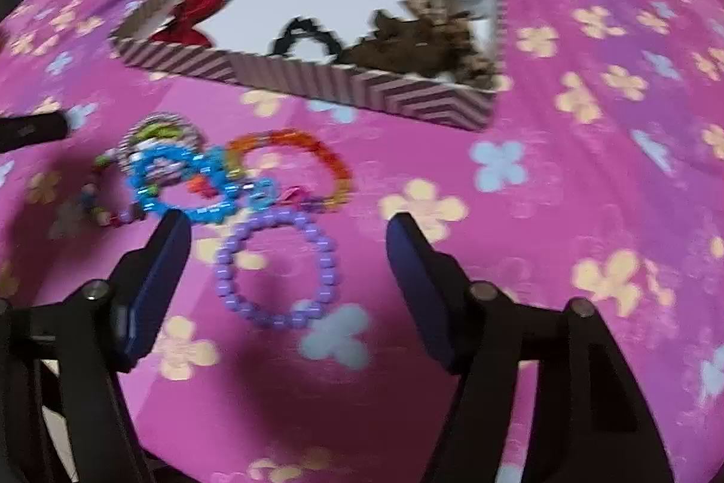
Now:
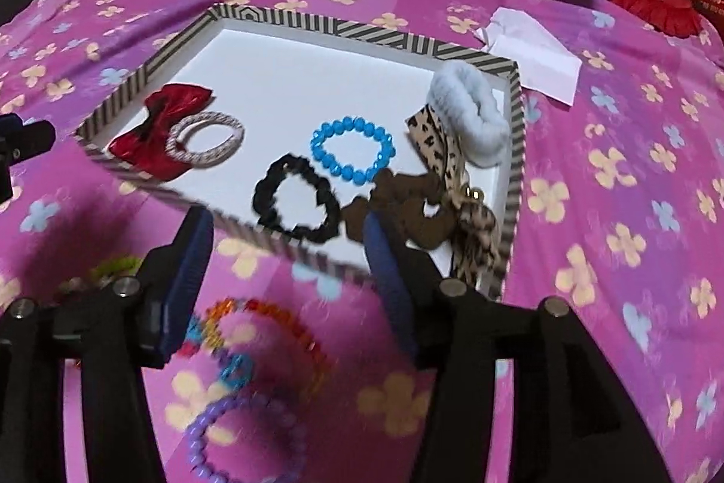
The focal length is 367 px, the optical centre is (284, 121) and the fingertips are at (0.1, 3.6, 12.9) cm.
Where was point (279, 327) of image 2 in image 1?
[301, 150]
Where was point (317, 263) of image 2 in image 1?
[328, 78]
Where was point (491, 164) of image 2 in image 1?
[478, 15]
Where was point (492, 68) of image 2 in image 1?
out of view
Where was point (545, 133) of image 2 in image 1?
out of view
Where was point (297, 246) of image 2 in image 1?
[309, 65]
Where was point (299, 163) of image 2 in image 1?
[305, 26]
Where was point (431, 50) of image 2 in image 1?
out of view
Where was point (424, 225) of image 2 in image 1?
[418, 49]
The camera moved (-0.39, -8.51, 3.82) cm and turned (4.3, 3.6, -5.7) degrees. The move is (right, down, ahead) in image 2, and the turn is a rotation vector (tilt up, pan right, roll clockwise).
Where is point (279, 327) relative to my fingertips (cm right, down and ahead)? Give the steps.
Same point in image 1: (301, 150)
Lens distortion: too large to triangulate
Estimated depth ≈ 19.0 cm
Right of the camera ≈ -0.3 cm
Down from the camera ≈ 12.0 cm
Offset = (right, down, depth) - fingertips = (-0.3, 12.0, 19.0) - (0.1, 3.6, 12.9) = (-0.4, 8.4, 6.1) cm
Would closing now pinch that exact spot? no
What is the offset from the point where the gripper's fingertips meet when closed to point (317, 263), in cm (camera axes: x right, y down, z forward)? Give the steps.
Same point in image 1: (328, 78)
Lens distortion: small
Corrected for the turn = (328, 78) rotated by (-4.3, -3.6, 5.7) degrees = (307, 109)
Disparity in y = 109 - 263 = -154 px
Pixels from centre = 109 - 121 = -12 px
Depth = (focal length * move down - pixels from centre * move ahead) / disparity = (367 * (-8.51) - (-12) * 3.82) / (-154) = (-3123.17 - (-45.84)) / (-154) = -3077.33 / (-154) = 20.0 cm
Right of the camera ≈ 1.9 cm
Down from the camera ≈ 8.1 cm
Offset = (right, down, depth) - fingertips = (1.9, 8.1, 20.0) - (0.1, 3.6, 12.9) = (1.8, 4.5, 7.1) cm
Would closing now pinch that exact spot? no
